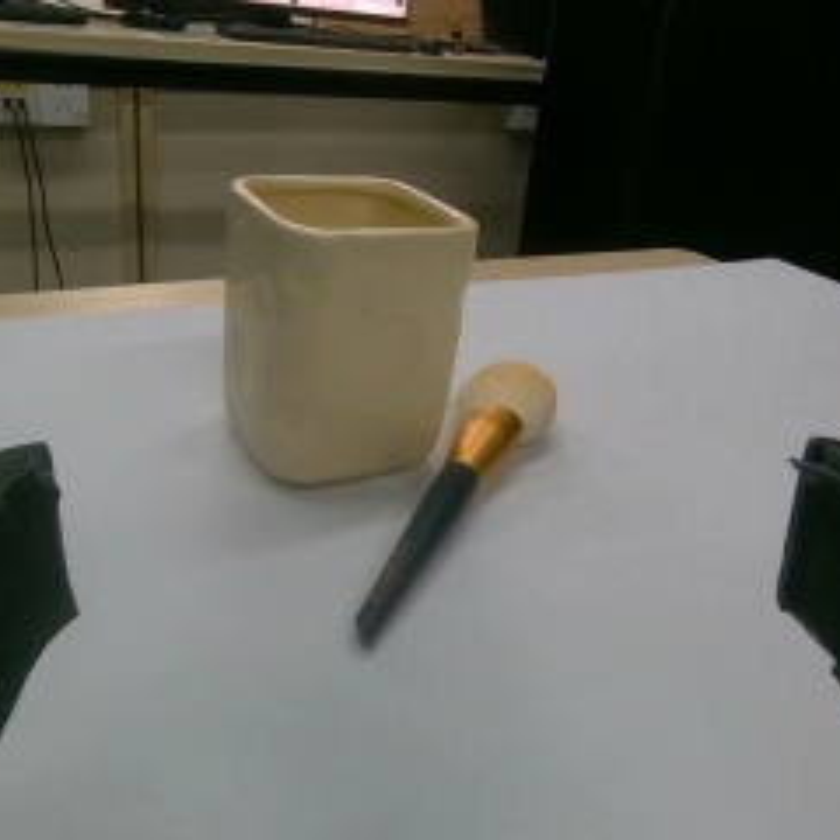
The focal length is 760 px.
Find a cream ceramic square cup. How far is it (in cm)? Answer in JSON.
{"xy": [348, 250], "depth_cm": 26.1}
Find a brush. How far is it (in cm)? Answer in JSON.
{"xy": [509, 393], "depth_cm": 35.2}
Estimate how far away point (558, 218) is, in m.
1.542
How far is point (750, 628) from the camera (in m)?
0.268
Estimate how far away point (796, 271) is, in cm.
68.6
